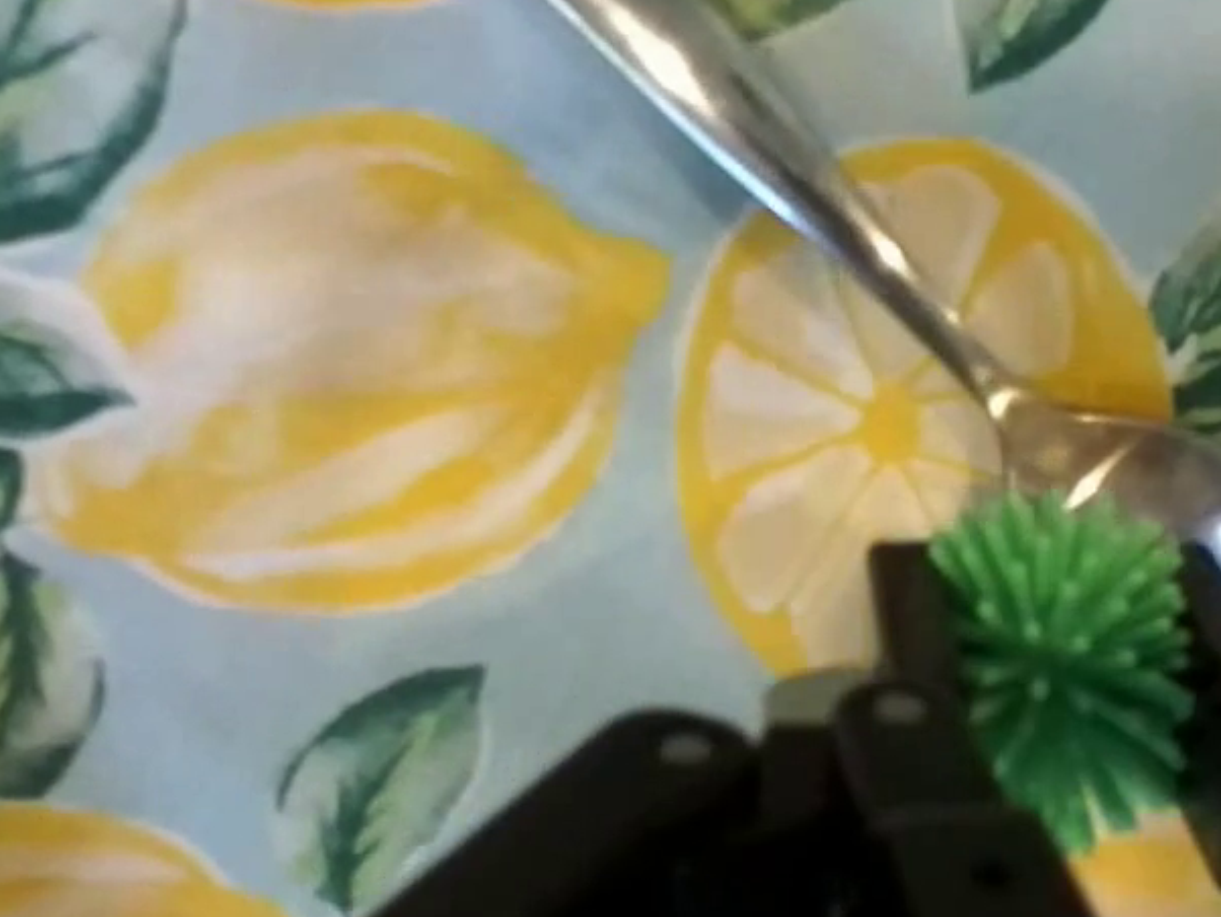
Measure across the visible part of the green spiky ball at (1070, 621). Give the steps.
True size ≈ 3.7 cm
Edges: (1040, 497), (1122, 828)
Apparent size = √((1122 - 1040)² + (828 - 497)²) = 341 px
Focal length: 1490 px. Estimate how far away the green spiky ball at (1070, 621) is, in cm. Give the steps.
Depth = focal length × true size / apparent size = 1490 × 3.7 / 341 = 16.2 cm
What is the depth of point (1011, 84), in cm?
20.5
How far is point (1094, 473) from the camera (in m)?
0.21
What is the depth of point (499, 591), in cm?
21.0
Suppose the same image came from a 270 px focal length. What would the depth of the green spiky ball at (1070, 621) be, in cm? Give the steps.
Depth = focal length × true size / apparent size = 270 × 3.7 / 341 = 2.9 cm
